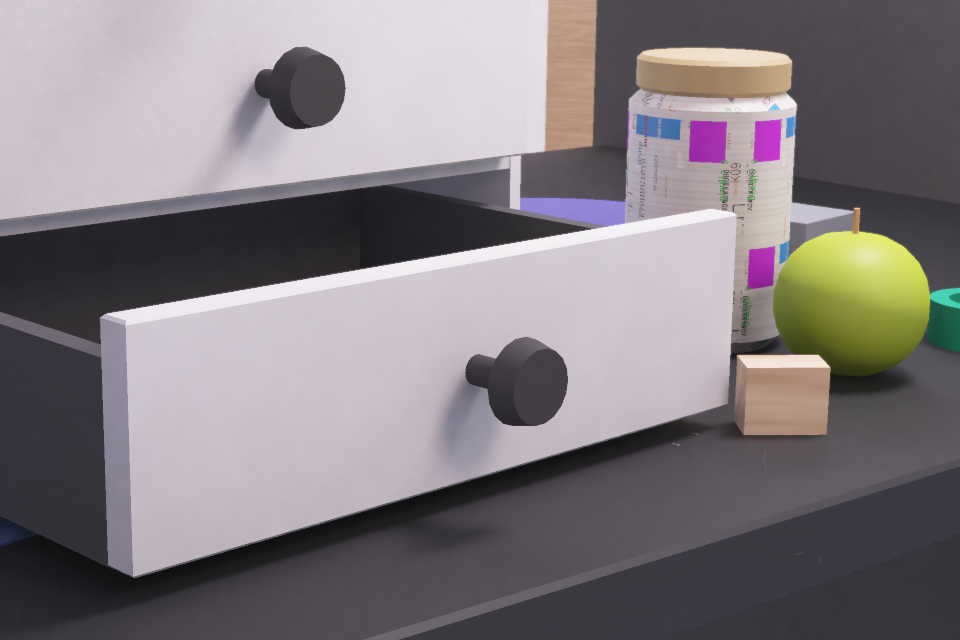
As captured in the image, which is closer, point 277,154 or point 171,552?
point 171,552

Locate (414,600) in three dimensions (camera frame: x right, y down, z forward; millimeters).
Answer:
(-18, 77, 511)

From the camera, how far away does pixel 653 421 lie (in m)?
0.65

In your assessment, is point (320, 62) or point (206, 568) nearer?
point (206, 568)

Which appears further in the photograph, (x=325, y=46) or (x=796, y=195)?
(x=796, y=195)

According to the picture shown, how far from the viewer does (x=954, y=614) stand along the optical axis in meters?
1.22

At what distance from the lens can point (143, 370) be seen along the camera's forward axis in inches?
19.39

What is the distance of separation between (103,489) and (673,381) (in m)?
0.23

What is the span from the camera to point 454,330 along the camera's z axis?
57.2 centimetres

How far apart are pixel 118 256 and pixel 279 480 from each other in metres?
0.21

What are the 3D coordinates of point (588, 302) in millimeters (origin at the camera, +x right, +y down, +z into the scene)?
(36, -6, 614)

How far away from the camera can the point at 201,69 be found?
0.62 metres

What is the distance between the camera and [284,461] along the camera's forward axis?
0.53m

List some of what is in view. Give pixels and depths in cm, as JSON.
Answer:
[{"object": "block", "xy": [782, 394], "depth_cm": 66.8}]

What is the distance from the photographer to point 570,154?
1.36 m

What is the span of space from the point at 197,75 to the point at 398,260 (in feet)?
0.61

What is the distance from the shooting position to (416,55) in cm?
68.3

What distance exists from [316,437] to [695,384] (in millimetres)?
175
